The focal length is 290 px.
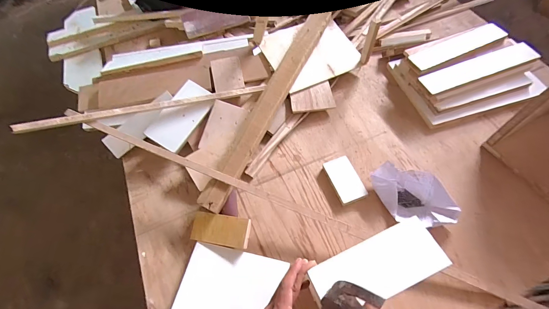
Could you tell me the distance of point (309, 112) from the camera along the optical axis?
826 millimetres

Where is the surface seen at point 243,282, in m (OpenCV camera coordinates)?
(-0.063, 0.263, 0.601)

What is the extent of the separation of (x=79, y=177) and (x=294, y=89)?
4.934 ft

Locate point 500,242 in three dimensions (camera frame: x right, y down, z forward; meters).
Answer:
(0.460, 0.179, 0.596)

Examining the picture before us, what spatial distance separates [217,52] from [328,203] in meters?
0.552

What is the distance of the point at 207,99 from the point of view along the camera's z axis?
77.6 centimetres

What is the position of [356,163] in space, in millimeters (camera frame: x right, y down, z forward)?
(207, 23, 735)

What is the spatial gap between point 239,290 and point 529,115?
0.716 m

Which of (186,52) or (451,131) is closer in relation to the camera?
(451,131)

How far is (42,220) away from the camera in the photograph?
1.552 m

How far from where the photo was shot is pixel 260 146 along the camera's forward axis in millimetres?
770

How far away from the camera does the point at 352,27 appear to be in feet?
3.125

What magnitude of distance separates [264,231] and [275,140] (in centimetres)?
24.5

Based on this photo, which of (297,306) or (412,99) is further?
(412,99)

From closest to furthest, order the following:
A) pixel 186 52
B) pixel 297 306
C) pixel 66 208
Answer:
pixel 297 306 → pixel 186 52 → pixel 66 208

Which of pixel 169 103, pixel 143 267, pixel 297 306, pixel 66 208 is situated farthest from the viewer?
pixel 66 208

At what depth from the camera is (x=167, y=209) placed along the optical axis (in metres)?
0.711

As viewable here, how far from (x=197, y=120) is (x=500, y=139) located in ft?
2.419

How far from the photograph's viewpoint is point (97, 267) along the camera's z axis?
1.446 metres

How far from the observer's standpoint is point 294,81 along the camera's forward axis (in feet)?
2.657

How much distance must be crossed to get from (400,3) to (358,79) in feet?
1.362

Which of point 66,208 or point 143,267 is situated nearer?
point 143,267

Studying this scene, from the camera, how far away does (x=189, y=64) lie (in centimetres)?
86.7
